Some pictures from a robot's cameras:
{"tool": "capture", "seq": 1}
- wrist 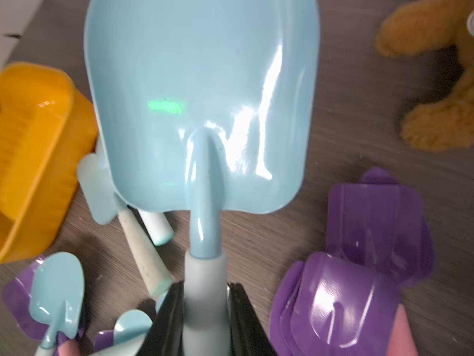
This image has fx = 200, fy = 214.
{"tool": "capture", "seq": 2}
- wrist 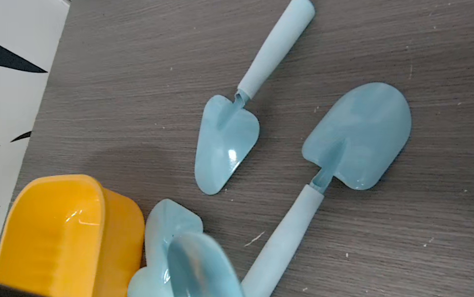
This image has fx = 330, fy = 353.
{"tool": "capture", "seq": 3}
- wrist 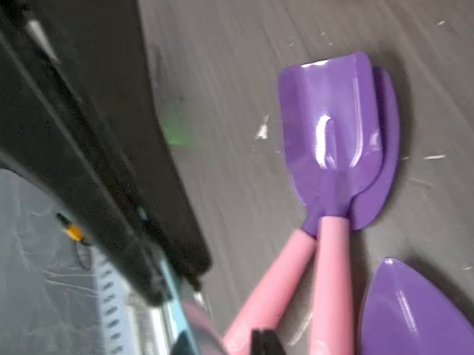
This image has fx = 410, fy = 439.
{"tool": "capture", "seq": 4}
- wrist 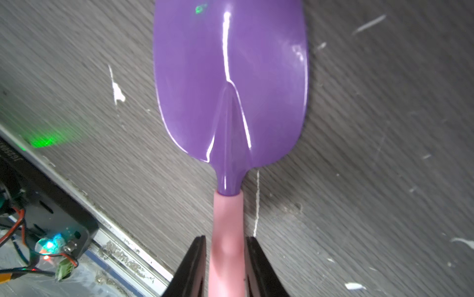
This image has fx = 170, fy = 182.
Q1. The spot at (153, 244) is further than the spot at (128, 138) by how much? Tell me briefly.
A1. 3.5 centimetres, approximately.

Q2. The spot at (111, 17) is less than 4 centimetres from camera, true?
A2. no

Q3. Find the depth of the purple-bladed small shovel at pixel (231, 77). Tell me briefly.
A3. I'd say 7.7 centimetres.

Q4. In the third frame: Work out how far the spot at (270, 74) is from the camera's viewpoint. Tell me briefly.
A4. Maybe 33.5 centimetres.

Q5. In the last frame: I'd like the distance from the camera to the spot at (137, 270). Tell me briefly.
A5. Its depth is about 16.3 centimetres.

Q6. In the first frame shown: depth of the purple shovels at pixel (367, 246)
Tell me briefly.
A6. It's about 19.4 centimetres away.

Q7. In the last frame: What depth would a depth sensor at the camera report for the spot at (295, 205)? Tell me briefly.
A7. That's 9.8 centimetres.

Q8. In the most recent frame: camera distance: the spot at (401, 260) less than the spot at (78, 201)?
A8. yes

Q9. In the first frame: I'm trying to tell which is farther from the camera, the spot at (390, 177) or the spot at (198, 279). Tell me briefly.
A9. The spot at (390, 177), I'd say.

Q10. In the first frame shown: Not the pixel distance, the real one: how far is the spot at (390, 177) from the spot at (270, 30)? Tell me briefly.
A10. Looks like 18.5 centimetres.

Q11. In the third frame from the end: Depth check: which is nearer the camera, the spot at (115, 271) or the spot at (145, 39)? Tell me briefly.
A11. The spot at (115, 271) is the nearer one.

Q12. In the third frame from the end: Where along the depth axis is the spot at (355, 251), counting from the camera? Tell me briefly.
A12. Roughly 24.3 centimetres.

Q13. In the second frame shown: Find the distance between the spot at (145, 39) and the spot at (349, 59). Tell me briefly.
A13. I'd say 29.4 centimetres.

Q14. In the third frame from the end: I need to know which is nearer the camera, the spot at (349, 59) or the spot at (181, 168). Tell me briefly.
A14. The spot at (349, 59).

